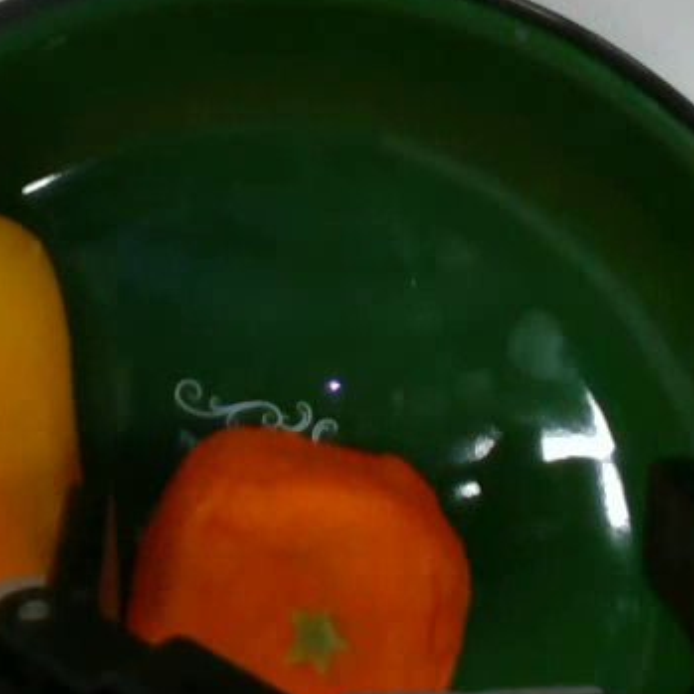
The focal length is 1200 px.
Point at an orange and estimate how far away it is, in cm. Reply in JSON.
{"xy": [301, 575], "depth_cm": 18.3}
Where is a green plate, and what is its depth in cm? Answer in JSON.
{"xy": [659, 152], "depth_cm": 20.9}
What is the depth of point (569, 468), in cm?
23.2
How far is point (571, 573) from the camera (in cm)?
23.2
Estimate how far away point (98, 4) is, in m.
0.209
